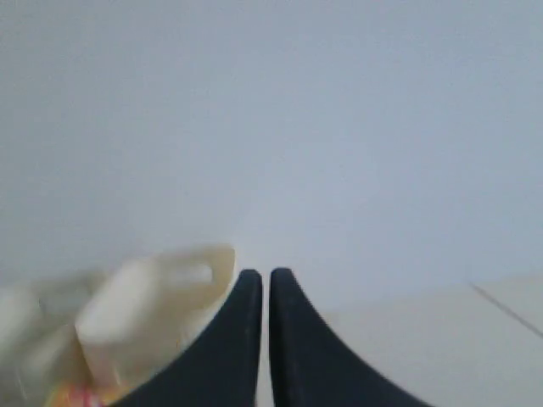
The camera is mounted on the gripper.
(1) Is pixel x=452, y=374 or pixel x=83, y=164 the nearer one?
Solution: pixel x=452, y=374
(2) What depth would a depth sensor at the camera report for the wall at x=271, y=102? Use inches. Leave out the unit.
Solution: 25.0
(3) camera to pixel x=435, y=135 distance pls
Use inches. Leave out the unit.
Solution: 26.0
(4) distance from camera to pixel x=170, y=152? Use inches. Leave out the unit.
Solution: 25.4
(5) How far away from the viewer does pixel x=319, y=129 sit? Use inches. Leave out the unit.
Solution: 25.5
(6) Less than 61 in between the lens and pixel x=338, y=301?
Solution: yes
